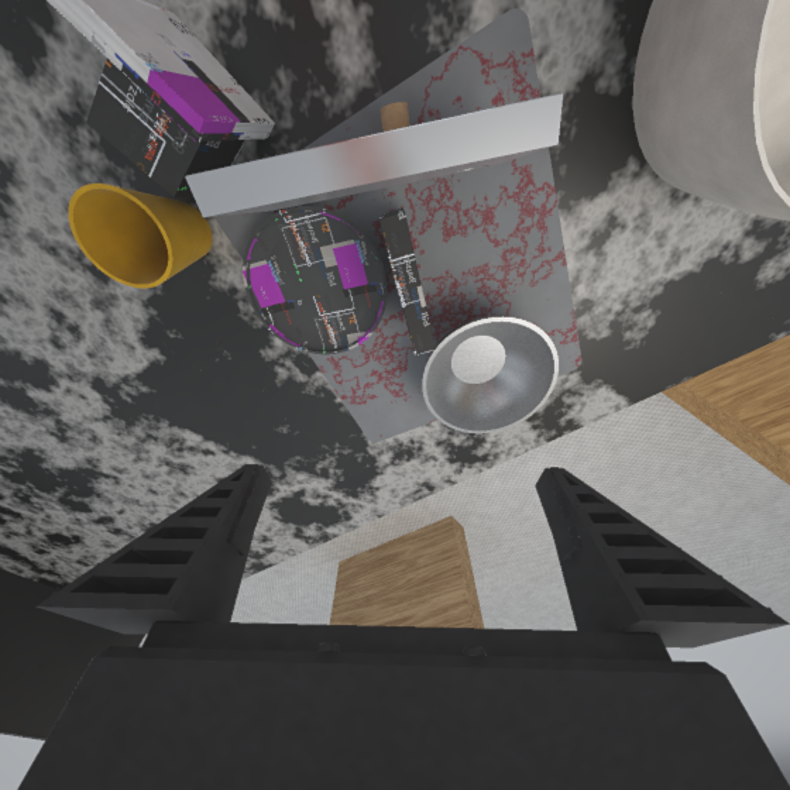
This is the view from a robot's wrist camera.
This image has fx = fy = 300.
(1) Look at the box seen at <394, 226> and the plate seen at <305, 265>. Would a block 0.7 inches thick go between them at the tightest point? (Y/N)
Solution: N
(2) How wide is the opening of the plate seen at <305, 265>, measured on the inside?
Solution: 5.6 inches
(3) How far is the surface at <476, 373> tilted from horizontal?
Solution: 0°
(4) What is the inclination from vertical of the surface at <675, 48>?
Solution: 10°
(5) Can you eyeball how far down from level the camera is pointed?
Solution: 57°
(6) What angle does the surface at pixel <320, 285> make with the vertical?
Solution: 90°
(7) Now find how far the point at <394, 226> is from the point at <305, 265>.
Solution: 5.2 inches
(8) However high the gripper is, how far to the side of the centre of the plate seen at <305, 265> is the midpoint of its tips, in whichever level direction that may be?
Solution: 3.3 inches
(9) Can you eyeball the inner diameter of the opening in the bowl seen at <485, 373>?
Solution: 5.4 inches
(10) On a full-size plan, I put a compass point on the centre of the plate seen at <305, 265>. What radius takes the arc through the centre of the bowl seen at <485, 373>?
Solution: 8.0 inches
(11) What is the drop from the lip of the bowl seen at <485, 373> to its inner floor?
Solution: 2.0 inches
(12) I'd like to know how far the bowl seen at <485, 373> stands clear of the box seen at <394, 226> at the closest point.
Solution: 0.4 inches
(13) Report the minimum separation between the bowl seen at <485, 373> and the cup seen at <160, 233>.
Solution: 9.1 inches
